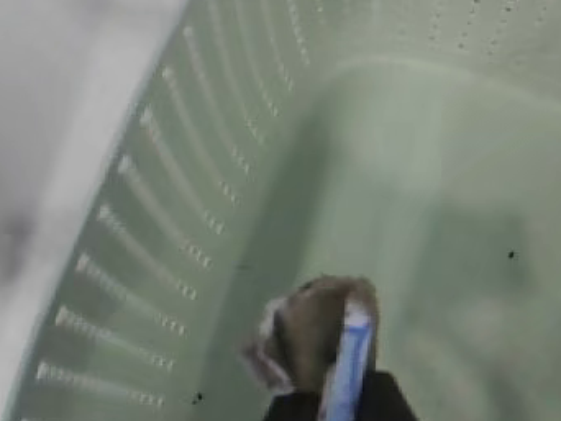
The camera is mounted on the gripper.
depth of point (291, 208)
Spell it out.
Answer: Twenty-five centimetres.
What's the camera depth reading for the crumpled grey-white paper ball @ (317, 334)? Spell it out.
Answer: Eleven centimetres.
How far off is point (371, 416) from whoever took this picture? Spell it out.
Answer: Ten centimetres.
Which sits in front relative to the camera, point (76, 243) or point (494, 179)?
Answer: Point (76, 243).
